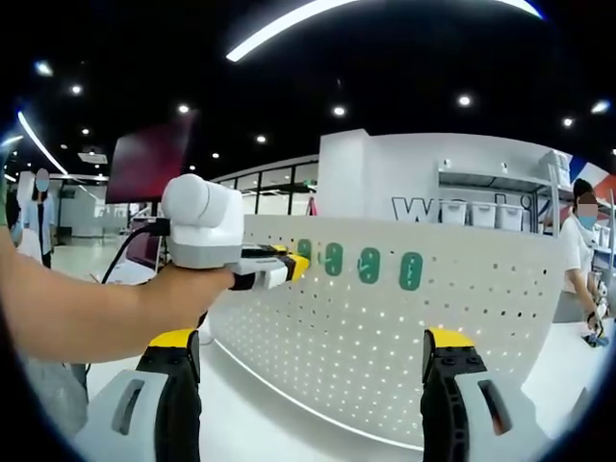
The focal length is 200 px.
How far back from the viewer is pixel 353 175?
258.2 cm

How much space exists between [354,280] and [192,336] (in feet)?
0.67

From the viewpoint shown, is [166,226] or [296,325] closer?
[166,226]

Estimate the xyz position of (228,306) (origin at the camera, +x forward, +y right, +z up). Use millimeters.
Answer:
(441, -198, -164)

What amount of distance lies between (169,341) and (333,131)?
346.7 centimetres

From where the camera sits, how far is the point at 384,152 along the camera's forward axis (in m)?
2.59

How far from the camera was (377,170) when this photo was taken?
104.16 inches

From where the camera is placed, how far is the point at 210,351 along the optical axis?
1.464 ft

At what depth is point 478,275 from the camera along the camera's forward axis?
0.16m

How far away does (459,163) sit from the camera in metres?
1.97

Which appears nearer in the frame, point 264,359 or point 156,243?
point 264,359

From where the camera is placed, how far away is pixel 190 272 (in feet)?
0.48

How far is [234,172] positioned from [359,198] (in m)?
4.17

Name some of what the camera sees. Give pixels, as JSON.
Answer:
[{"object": "person", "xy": [581, 241]}]

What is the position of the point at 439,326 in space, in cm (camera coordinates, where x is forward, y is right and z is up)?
(18.6, 14.9, -10.3)

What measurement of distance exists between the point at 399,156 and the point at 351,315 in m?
2.78

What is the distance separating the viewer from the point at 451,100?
5.679 ft
